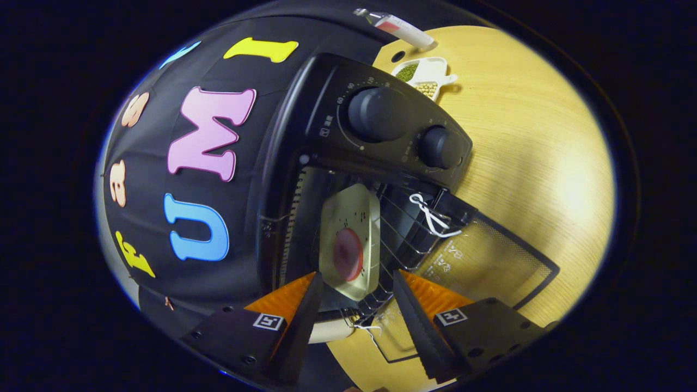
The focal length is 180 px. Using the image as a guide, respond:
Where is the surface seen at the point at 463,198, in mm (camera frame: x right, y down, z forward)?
(126, -6, 179)

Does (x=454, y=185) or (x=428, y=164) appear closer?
(x=428, y=164)

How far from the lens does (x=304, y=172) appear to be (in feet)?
0.316

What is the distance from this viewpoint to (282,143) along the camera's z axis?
0.262ft

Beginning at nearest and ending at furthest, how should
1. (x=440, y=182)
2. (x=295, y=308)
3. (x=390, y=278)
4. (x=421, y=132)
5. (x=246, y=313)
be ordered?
(x=246, y=313) → (x=295, y=308) → (x=421, y=132) → (x=440, y=182) → (x=390, y=278)

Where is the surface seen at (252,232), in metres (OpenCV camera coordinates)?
(-0.394, 0.130, 0.611)

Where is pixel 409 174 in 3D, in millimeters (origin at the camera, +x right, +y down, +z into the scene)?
(41, -25, 127)

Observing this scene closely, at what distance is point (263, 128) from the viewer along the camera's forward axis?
1.629 ft

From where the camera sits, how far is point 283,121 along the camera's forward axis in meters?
0.075

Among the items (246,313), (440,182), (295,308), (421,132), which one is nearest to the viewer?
(246,313)

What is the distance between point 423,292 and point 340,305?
0.201m

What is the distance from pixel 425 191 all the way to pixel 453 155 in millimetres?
48

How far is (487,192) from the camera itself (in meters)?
0.152

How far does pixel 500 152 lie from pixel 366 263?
0.683ft

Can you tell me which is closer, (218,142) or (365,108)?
(365,108)

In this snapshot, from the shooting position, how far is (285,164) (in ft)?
0.282

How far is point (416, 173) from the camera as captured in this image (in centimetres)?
13.0

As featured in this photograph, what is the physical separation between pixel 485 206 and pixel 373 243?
0.132 meters

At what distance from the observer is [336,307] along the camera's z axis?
0.784 feet

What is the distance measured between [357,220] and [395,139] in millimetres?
135

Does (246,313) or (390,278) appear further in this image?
(390,278)

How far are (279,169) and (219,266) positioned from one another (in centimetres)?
82.6

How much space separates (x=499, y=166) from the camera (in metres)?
0.140
